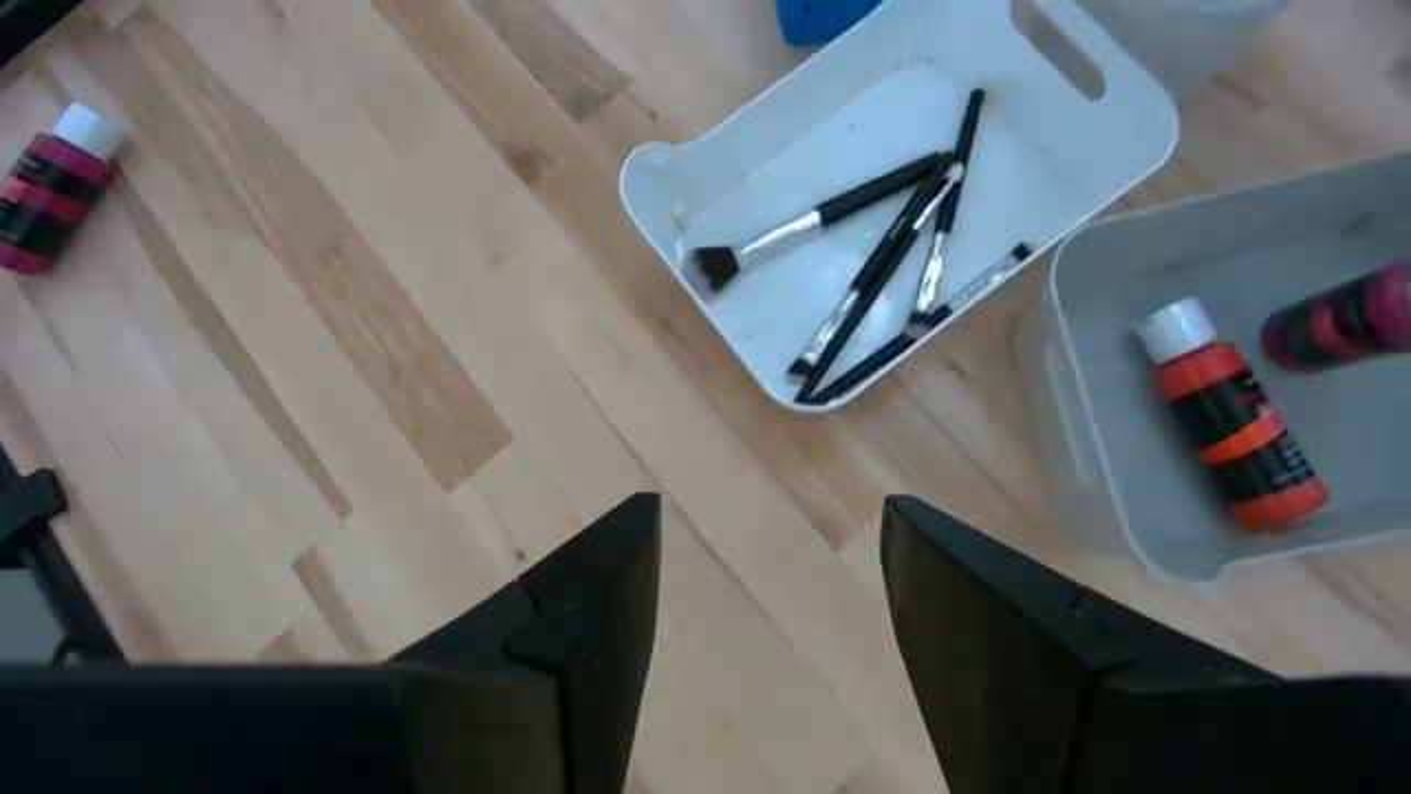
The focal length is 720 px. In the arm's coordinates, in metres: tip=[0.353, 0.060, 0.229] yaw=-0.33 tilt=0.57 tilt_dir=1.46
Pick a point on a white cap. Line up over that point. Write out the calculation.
White cap: at (1178, 329)
Going straight down, the gripper lands at: (799, 536)
Error right in the image ≈ 0.168 m
Error up in the image ≈ 0.088 m
Image right, in the arm's axes = (cos(yaw), sin(yaw)) = (cos(-0.33), sin(-0.33)) = (0.946, -0.324)
Image up, in the arm's axes = (-sin(yaw), cos(yaw)) = (0.324, 0.946)
Move = error right × image right + error up × image up = 0.168 × (0.946, -0.324) + 0.088 × (0.324, 0.946) = (0.187, 0.029) m
New position = tip + move = (0.353, 0.060) + (0.187, 0.029) = (0.540, 0.089) m
Length of the move = √(0.187² + 0.029²) = 0.189 m
Lined up already (within 0.02 m)? 0.189 ≥ 0.02, so no
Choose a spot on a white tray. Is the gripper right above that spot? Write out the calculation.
White tray: at (865, 109)
Going straight down, the gripper lands at: (799, 536)
Error right in the image ≈ 0.039 m
Error up in the image ≈ 0.219 m
Image right, in the arm's axes = (cos(yaw), sin(yaw)) = (cos(-0.33), sin(-0.33)) = (0.946, -0.324)
Image up, in the arm's axes = (-sin(yaw), cos(yaw)) = (0.324, 0.946)
Move = error right × image right + error up × image up = 0.039 × (0.946, -0.324) + 0.219 × (0.324, 0.946) = (0.108, 0.195) m
New position = tip + move = (0.353, 0.060) + (0.108, 0.195) = (0.461, 0.255) m
Length of the move = √(0.108² + 0.195²) = 0.223 m
Lined up (within 0.02 m)? 0.223 ≥ 0.02, so no
